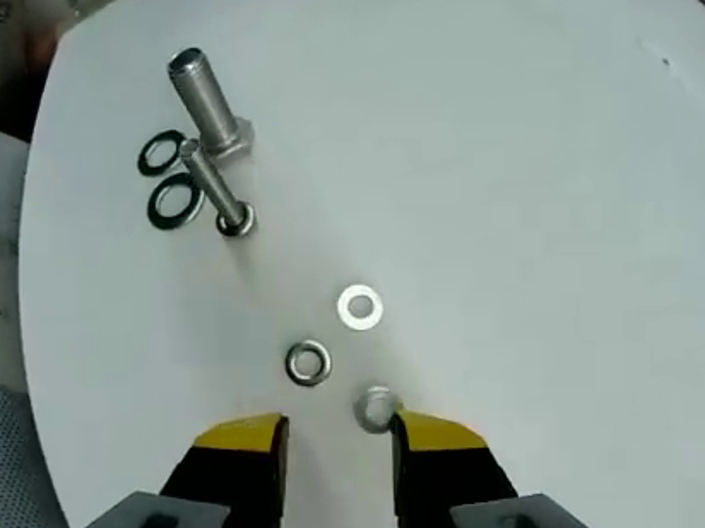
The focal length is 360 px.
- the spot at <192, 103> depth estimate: 0.14 m
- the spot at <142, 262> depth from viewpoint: 0.17 m
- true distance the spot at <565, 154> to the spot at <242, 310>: 0.19 m
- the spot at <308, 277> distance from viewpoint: 0.16 m
